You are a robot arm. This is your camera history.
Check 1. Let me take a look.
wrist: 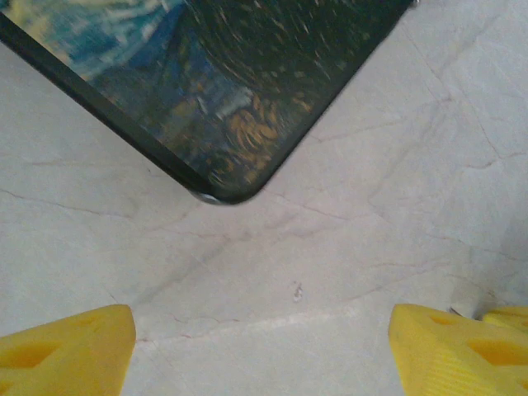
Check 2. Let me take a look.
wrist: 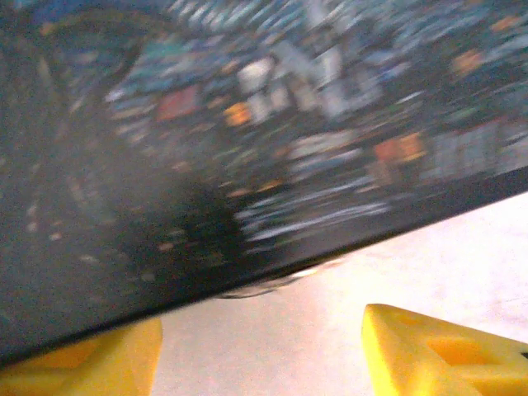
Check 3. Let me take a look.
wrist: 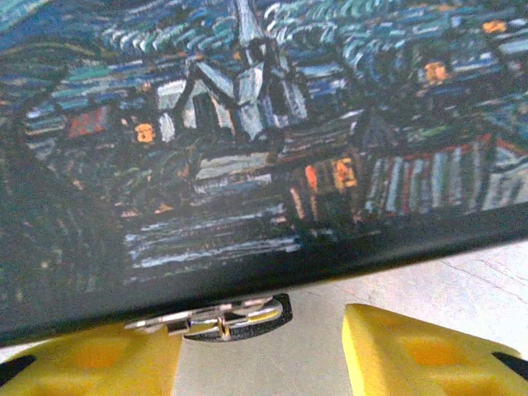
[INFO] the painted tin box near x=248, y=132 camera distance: 5.7 centimetres.
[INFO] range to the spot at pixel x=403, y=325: 7.6 centimetres.
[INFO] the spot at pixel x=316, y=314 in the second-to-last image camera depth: 13.7 centimetres.
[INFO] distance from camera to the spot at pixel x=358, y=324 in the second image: 13.9 centimetres.
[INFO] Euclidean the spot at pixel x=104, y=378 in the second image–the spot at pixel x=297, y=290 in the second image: 8.8 centimetres.
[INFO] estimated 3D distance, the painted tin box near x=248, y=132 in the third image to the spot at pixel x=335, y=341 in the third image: 9.7 centimetres.
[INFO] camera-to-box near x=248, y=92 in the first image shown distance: 9.3 centimetres.
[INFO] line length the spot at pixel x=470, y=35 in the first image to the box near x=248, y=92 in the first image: 20.1 centimetres.
